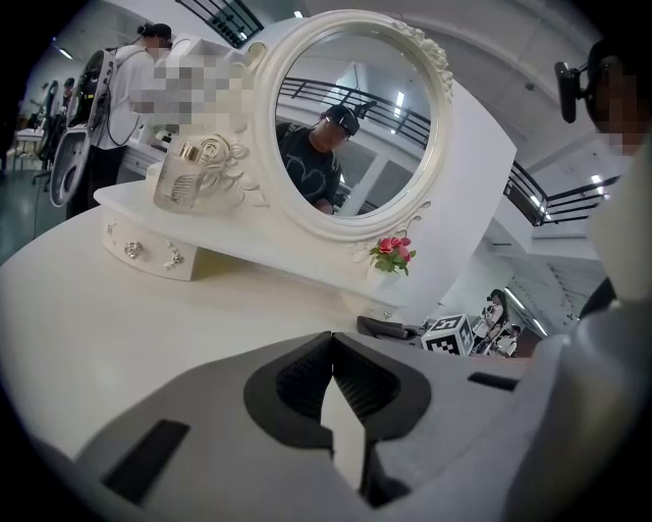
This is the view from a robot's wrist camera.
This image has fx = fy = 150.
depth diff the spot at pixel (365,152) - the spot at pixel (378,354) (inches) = 100.8
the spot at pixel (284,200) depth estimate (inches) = 11.4
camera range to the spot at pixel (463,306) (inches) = 106.7
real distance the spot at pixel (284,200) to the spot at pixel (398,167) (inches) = 122.1
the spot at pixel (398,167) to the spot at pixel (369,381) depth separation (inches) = 97.2
